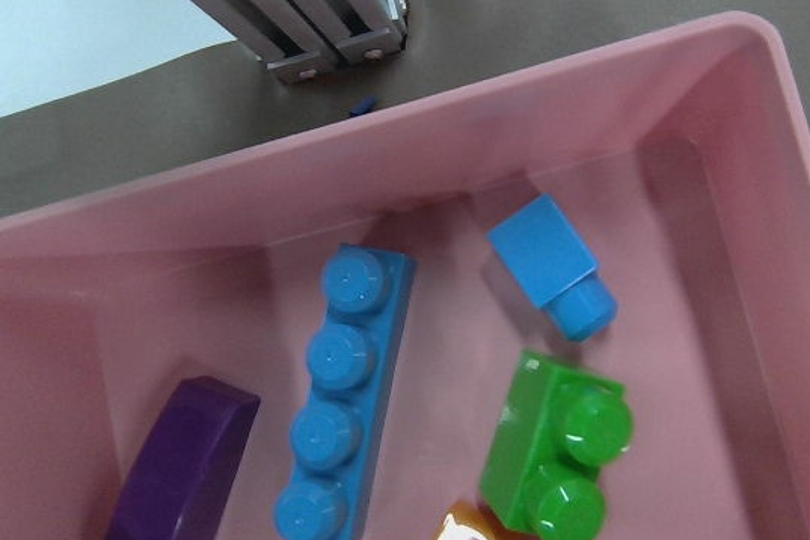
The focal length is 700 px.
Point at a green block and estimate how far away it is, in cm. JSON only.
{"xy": [567, 420], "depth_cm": 25.0}
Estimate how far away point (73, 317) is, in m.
0.332
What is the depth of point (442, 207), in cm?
32.5
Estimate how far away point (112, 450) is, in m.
0.334
